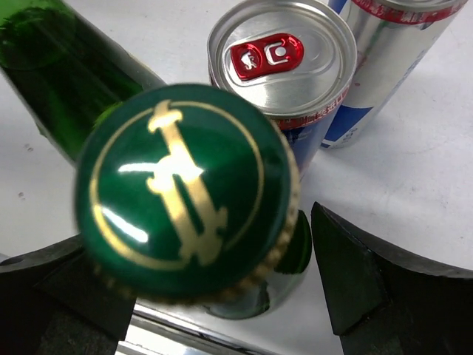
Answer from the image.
<question>How far ahead of the fingertips is the blue-silver can @ (x=395, y=31), measured along the gripper's pointing direction?
[1] 5.2 centimetres
[2] 2.4 centimetres
[3] 3.5 centimetres</question>
<answer>3</answer>
<question>How far apart are the fingertips and the green bottle @ (x=71, y=74)?
[1] 9.1 centimetres
[2] 14.9 centimetres</question>
<answer>1</answer>
<question>Tell me the sideways offset of the blue-silver can @ (x=395, y=31) relative to the end effector.
[1] left: 6.5 centimetres
[2] right: 6.5 centimetres</question>
<answer>2</answer>
